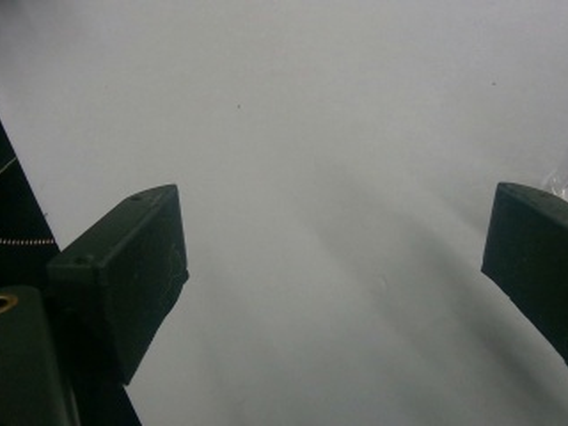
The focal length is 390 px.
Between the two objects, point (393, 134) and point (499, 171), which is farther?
point (393, 134)

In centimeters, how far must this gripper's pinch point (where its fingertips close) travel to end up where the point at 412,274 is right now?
3.6

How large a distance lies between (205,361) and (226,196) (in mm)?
68

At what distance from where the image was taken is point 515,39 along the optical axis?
146mm

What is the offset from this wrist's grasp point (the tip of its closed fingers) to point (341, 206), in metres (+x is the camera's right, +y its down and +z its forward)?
(0.007, -0.009, 0.037)

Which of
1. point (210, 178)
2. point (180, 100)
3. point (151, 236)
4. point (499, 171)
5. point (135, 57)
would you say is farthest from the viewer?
point (135, 57)

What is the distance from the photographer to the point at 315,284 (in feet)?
0.463

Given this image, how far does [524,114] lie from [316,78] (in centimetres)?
8.8

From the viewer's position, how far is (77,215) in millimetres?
202

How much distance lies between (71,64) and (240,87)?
0.137 meters

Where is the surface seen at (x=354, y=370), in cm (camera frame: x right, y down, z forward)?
(2.3, 5.2, 12.5)

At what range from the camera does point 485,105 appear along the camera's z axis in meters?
0.141

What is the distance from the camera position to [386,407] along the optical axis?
118mm

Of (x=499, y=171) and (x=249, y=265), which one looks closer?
(x=499, y=171)

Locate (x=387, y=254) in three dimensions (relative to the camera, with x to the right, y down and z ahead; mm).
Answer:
(37, 15, 135)

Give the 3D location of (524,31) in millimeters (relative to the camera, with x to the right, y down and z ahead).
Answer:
(95, -72, 146)

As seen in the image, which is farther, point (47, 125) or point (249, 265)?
point (47, 125)

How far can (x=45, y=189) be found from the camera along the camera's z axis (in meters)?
0.220

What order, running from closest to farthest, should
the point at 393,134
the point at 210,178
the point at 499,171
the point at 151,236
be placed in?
the point at 151,236
the point at 499,171
the point at 393,134
the point at 210,178

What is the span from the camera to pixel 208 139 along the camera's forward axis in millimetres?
188

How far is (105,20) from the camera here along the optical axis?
0.263 metres

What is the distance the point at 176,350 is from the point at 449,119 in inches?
5.46

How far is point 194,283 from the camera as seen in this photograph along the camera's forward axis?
0.161 meters

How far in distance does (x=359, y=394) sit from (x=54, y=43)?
0.296 metres

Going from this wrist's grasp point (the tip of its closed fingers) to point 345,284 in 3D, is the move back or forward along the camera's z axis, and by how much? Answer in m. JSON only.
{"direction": "forward", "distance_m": 0.025}

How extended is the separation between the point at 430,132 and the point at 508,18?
60 millimetres

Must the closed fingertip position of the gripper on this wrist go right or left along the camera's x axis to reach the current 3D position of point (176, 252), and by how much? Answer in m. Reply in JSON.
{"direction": "left", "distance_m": 0.043}
